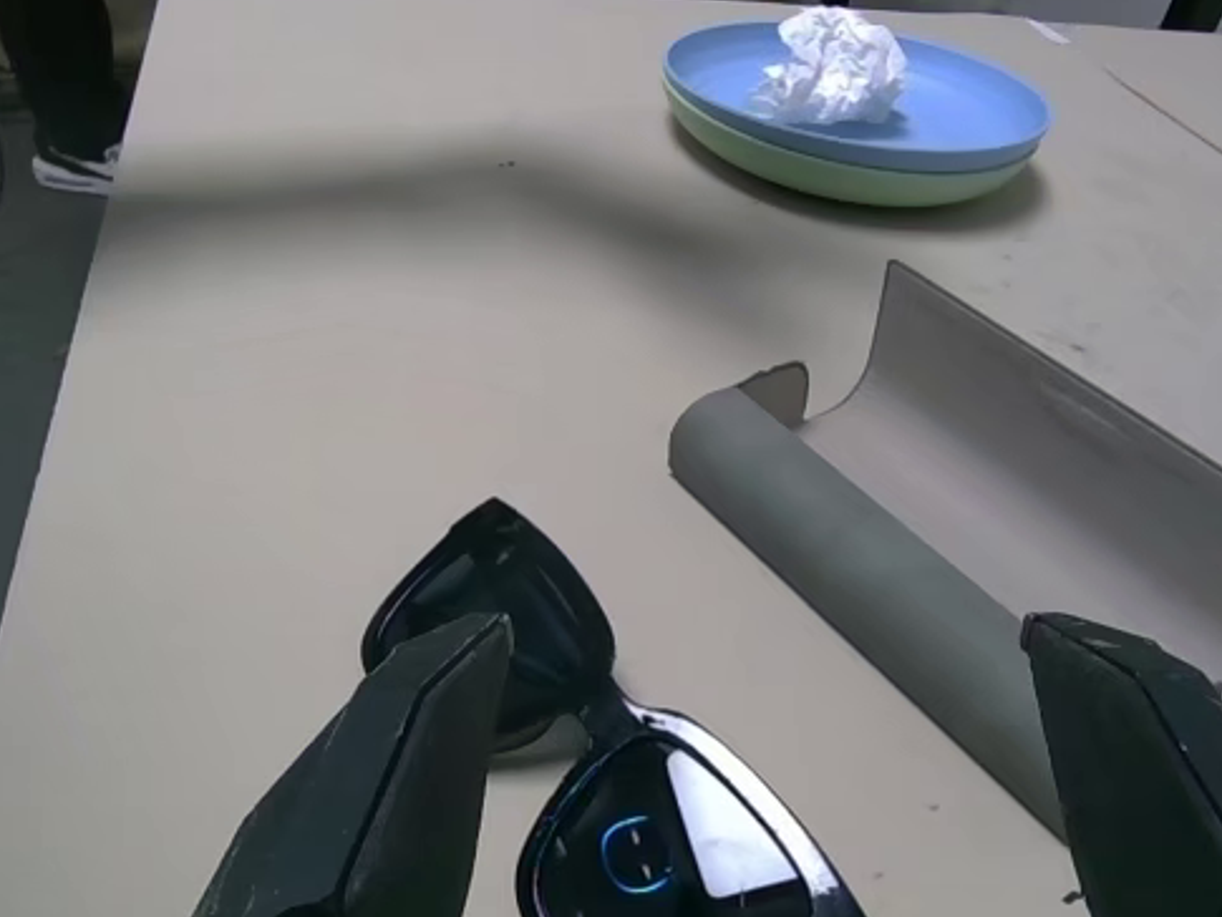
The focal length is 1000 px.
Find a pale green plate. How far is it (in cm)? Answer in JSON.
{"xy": [867, 177], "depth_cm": 42.5}
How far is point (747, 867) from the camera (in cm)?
18.6
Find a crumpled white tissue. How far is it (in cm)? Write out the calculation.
Location: (835, 59)
Opposite edges: (790, 59), (896, 95)
Apparent size = √((896 − 790)² + (95 − 59)²) = 112 px
Physical size ≈ 5.3 cm
Depth = focal length × physical size ÷ apparent size = 1000 × 5.3 ÷ 112 = 47.3 cm
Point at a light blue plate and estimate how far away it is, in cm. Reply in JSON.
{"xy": [943, 81], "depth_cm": 53.5}
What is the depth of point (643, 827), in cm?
19.1
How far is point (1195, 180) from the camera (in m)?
0.54
